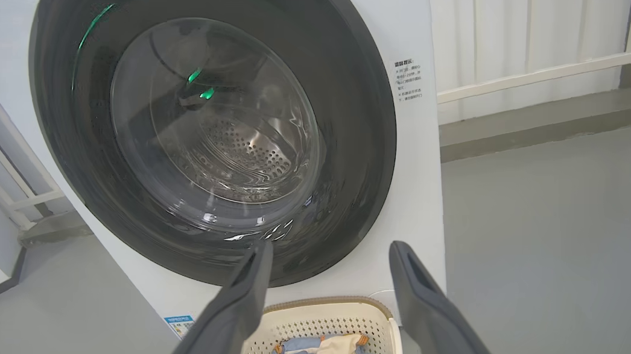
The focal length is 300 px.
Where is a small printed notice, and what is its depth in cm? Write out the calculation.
Position in the image: (408, 76)
Endpoints: (407, 59), (410, 100)
Span in pixels = √((410 − 407)² + (100 − 59)²) = 41 px
Real span ≈ 4.7 cm
Depth = focal length × real span / span in pixels = 300 × 4.7 / 41 = 34.4 cm
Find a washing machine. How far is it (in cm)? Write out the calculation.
Position in the image: (221, 106)
Endpoints: (37, 154), (438, 140)
Span in pixels = √((438 − 37)² + (154 − 140)²) = 401 px
Real span ≈ 57.0 cm
Depth = focal length × real span / span in pixels = 300 × 57.0 / 401 = 42.6 cm
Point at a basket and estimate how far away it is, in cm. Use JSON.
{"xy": [336, 315], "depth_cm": 55.2}
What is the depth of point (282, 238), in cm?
45.9
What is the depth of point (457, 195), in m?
0.946
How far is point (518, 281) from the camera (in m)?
0.620
